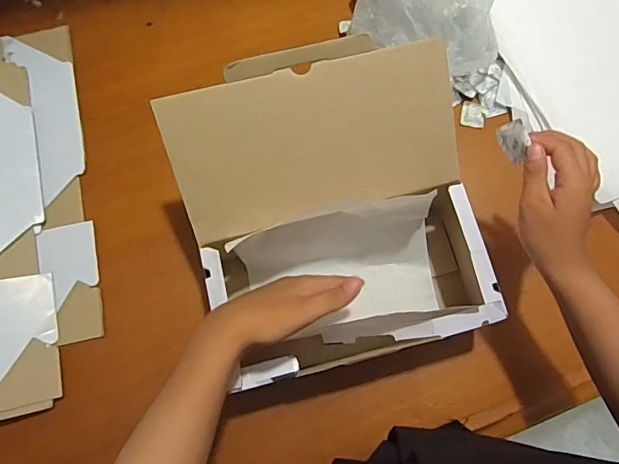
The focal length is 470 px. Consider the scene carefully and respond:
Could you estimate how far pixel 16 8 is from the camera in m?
0.658

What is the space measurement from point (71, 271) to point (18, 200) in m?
0.109

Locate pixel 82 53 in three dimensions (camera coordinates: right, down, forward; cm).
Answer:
(-30.0, -23.7, 63.5)

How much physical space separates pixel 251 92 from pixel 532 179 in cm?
26.0

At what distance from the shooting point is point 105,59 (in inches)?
24.98

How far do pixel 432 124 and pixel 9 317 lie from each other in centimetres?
50.7

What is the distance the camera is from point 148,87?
0.629 metres

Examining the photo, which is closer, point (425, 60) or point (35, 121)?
point (425, 60)

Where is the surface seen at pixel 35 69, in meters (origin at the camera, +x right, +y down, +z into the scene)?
(-0.355, -0.211, 0.625)

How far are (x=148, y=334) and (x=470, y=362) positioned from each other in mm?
377

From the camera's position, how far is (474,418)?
0.522 meters

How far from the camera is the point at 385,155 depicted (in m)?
0.471

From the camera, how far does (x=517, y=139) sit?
1.358ft

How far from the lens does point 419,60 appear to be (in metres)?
0.441

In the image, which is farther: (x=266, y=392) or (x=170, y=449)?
(x=266, y=392)

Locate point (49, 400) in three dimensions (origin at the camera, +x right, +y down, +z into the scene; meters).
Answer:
(-0.286, 0.186, 0.534)

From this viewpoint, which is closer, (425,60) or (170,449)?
(170,449)

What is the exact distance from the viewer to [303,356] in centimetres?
52.1

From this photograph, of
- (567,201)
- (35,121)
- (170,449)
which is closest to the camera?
(170,449)

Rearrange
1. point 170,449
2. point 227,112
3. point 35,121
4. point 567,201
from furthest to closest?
1. point 35,121
2. point 227,112
3. point 567,201
4. point 170,449

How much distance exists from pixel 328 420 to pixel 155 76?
0.487 meters

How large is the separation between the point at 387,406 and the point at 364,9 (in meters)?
0.464

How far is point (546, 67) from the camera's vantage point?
0.597 meters
